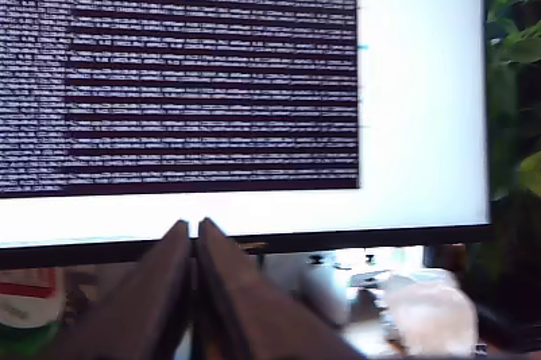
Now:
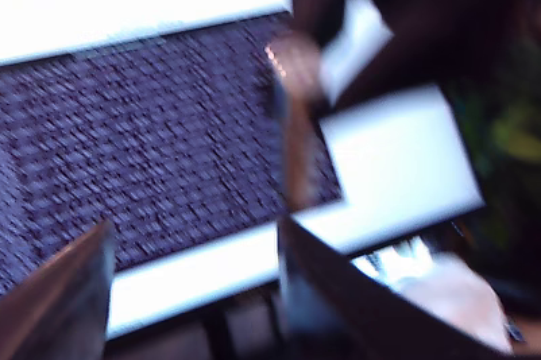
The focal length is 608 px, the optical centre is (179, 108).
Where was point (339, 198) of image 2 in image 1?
[354, 182]
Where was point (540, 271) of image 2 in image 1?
[521, 305]
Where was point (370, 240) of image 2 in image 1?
[370, 228]
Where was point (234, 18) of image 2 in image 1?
out of view
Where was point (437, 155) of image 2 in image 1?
[459, 170]
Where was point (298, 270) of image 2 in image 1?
on the gripper
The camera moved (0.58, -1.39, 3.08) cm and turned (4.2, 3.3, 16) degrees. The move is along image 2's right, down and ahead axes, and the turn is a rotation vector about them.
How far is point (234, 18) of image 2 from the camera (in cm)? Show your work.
Match in image 1: out of view, so can't triangulate
Depth by eye ≈ 59.7 cm
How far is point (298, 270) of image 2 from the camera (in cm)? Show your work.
Match in image 1: it moves with the camera, so can't triangulate
Depth by eye ≈ 11.0 cm
